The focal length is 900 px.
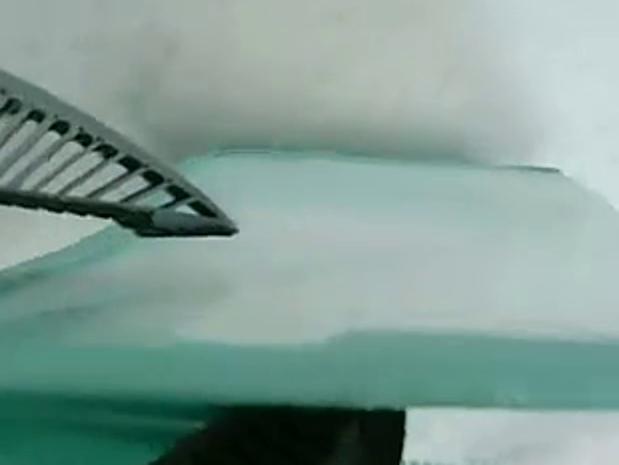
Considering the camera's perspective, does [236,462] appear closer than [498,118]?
Yes

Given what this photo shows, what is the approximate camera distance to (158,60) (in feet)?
0.87

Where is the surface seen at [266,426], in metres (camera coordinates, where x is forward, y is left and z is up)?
(0.110, 0.005, -0.023)

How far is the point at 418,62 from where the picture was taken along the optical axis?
27.6 centimetres

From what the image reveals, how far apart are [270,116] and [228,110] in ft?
0.04

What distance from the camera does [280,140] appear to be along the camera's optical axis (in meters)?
0.27

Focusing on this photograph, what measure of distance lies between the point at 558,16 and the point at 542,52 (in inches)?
0.50

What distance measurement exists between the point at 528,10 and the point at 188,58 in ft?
0.35

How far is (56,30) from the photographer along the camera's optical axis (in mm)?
262

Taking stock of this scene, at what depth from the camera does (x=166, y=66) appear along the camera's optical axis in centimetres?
26.7

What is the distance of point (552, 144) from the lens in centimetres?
28.3

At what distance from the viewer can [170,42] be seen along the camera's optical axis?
26.6 cm

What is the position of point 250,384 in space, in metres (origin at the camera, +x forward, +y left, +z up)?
(0.112, 0.007, -0.019)

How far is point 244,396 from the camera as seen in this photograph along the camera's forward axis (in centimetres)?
11.2

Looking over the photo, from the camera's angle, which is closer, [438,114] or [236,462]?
[236,462]

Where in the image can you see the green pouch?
(368, 280)

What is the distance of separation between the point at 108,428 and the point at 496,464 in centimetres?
20.5
